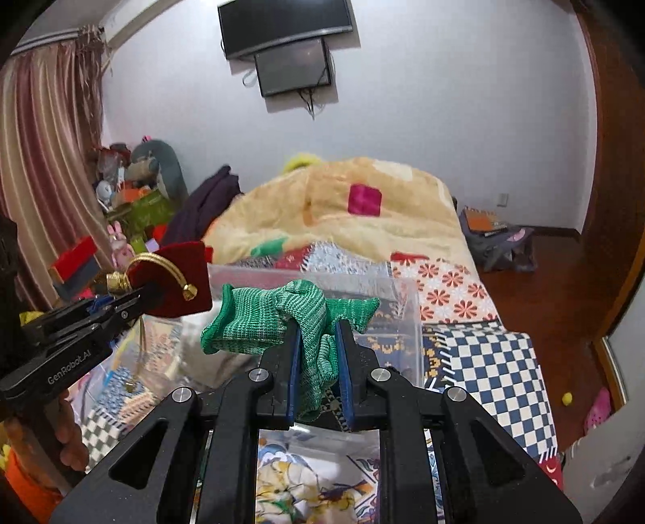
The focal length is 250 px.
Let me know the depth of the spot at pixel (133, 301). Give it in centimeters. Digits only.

13.5

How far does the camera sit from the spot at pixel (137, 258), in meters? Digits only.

0.143

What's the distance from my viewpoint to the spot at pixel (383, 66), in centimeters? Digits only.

97.3

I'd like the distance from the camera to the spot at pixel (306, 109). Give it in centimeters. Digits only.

120.6

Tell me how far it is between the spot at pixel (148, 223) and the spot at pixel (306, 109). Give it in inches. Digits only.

47.6

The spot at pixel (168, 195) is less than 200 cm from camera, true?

Yes.

